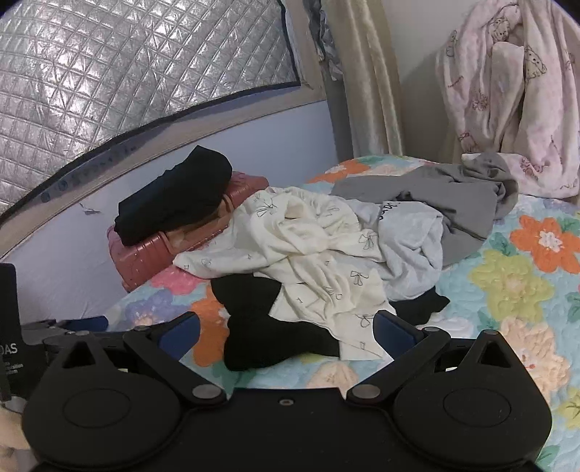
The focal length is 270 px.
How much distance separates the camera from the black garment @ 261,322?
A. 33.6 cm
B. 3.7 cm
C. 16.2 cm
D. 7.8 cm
A
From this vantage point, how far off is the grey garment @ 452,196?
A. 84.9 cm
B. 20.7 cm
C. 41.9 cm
C
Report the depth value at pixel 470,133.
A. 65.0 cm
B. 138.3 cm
A
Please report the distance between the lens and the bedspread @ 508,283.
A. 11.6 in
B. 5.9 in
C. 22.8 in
A
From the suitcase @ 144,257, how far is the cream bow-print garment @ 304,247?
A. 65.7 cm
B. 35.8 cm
B
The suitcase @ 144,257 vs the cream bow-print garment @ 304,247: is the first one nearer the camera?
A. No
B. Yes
A
